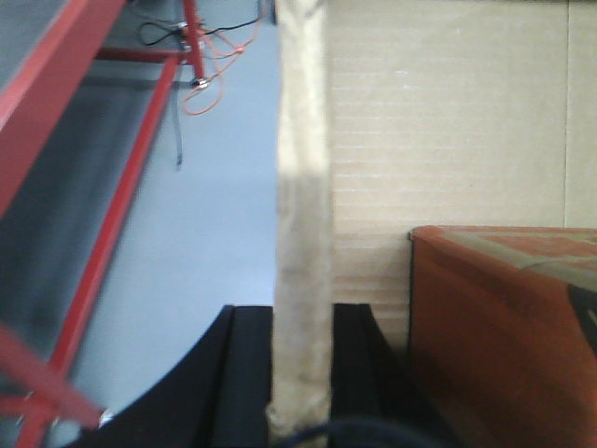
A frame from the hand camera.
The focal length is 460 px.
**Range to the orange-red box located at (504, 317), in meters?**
0.220 meters.

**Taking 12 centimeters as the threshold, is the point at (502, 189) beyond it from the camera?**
Yes.

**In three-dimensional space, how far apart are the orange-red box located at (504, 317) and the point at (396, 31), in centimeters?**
16.1 centimeters.

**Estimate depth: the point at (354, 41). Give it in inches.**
10.2 inches.

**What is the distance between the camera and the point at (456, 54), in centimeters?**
25.9 centimeters.

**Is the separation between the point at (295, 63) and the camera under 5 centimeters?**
No.

